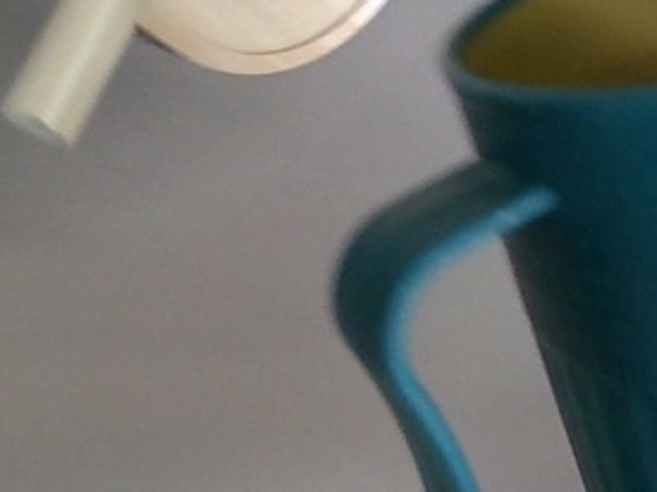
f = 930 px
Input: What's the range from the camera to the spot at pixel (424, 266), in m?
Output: Approximately 0.112 meters
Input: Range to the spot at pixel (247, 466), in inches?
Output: Approximately 19.1 inches
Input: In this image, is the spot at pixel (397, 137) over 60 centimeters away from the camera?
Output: No
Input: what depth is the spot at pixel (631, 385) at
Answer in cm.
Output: Approximately 12.0 centimeters
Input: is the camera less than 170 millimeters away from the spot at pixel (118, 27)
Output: Yes
